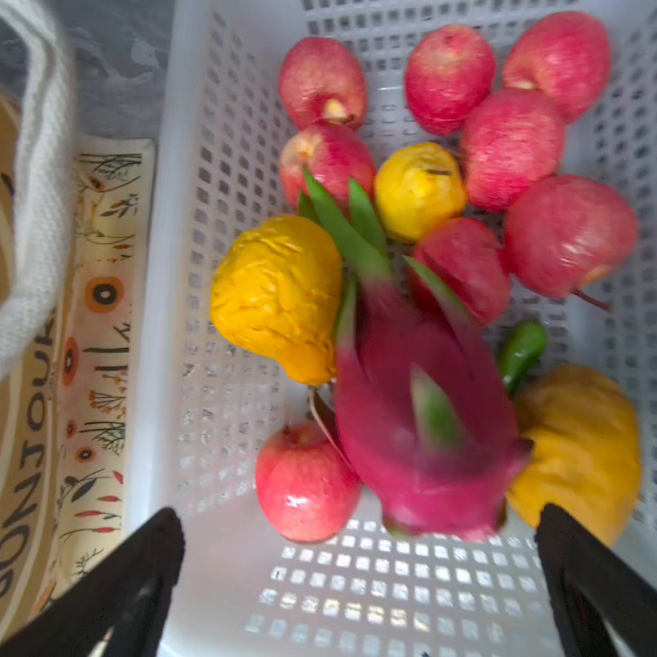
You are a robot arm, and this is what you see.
If I want to set a napkin beside the blurred dragon fruit at (421, 420) on the side facing the pear, which side of the blurred dragon fruit at (421, 420) is that in the image, left or right? Return JSON. -> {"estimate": "left"}
In a horizontally flipped copy of this photo, which side would the pear be on compared with the blurred dragon fruit at (421, 420), right or left? Return JSON. -> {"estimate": "right"}
